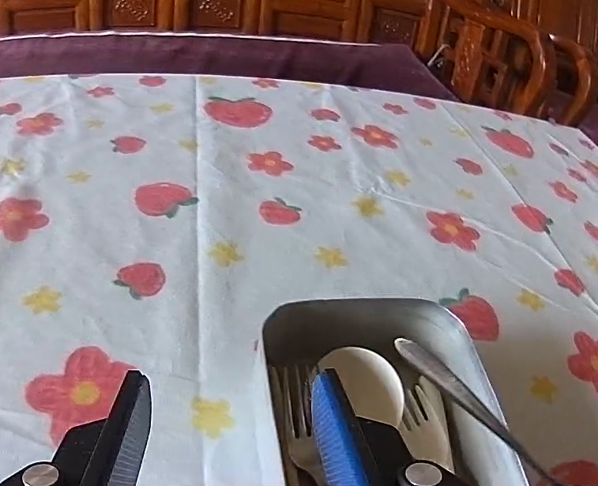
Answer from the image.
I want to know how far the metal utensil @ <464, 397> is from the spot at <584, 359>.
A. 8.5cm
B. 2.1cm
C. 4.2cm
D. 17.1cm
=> D
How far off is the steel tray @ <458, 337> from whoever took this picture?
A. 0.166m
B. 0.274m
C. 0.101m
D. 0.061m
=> B
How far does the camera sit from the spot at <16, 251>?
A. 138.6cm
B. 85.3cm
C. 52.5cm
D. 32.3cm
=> D
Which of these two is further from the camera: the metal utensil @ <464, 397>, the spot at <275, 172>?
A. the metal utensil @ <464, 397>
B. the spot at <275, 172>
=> B
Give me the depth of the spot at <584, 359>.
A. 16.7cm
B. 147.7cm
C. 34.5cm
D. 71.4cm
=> C
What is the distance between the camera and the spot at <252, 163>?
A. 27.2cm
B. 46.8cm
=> B
